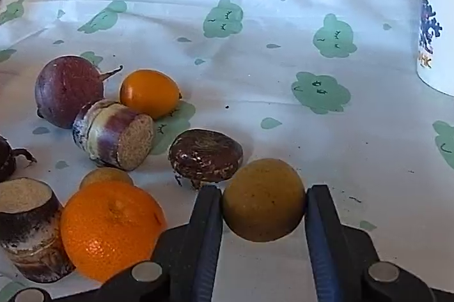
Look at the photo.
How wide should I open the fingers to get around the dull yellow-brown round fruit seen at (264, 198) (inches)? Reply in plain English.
Something like 0.9 in.
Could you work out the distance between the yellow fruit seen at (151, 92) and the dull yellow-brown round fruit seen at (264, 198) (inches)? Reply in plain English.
About 6.5 in apart.
